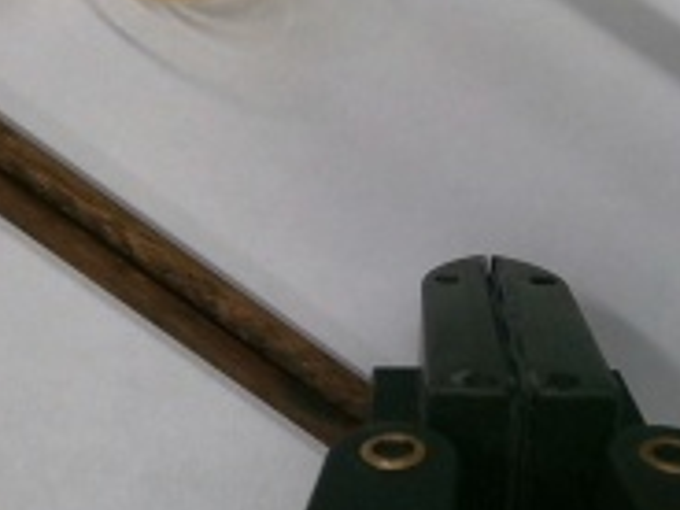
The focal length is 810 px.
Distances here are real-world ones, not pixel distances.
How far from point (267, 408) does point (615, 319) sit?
5.0 centimetres

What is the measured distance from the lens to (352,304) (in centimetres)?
11.5

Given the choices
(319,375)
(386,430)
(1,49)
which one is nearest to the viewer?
(386,430)

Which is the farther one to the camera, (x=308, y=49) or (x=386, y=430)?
(x=308, y=49)

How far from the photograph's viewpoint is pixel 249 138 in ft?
0.412

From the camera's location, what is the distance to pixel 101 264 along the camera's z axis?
0.397 ft

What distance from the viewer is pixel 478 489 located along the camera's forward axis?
0.240ft

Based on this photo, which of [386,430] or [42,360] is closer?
[386,430]

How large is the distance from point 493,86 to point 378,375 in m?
0.058

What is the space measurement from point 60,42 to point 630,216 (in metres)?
0.094

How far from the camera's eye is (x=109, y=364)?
115 millimetres

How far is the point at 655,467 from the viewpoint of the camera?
64 millimetres

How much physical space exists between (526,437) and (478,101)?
66 mm

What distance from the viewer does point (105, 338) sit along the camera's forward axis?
117mm

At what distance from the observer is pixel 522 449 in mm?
73

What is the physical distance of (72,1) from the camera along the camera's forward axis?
13.8cm

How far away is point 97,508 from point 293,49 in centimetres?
7.4

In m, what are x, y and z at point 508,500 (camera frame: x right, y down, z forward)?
(0.016, 0.023, 0.073)

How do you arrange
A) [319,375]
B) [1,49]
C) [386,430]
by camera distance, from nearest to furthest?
[386,430], [319,375], [1,49]

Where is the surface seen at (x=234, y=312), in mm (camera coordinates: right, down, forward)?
(-15, 8, 116)

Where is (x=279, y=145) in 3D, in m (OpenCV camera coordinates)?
(-0.009, -0.017, 0.125)

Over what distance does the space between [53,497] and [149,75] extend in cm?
6.5

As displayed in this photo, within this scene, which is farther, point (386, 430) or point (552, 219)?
point (552, 219)
